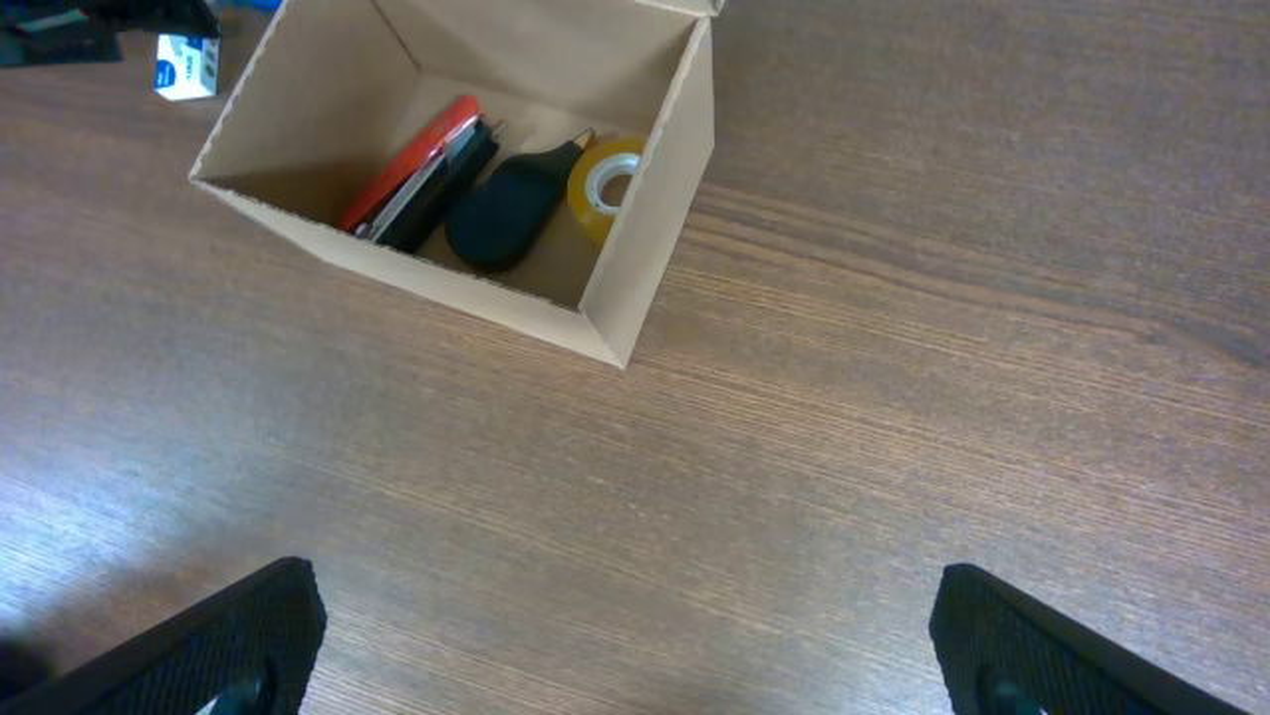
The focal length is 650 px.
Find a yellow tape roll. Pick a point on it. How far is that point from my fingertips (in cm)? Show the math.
Where the fingertips would meet: at (627, 591), depth ≈ 9.5 cm
Yellow tape roll: at (610, 159), depth ≈ 34.1 cm
Forward = object depth - fingertip depth = 34.1 - 9.5 = 24.6 cm
Right of the fingertips ≈ -1.0 cm
Down from the fingertips ≈ -13.8 cm
Distance = √(forward² + right² + down²) = √(24.6² + (-1.0)² + (-13.8)²) = 28.2 cm
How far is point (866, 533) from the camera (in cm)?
30.2
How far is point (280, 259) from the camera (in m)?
0.38
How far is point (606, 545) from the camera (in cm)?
31.8
